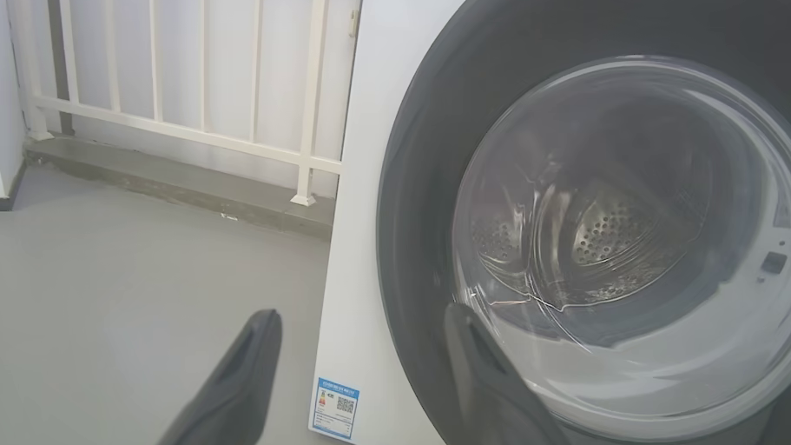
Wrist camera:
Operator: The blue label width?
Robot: 64 mm.
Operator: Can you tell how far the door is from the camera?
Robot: 468 mm.
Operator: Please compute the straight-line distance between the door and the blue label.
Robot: 356 mm.
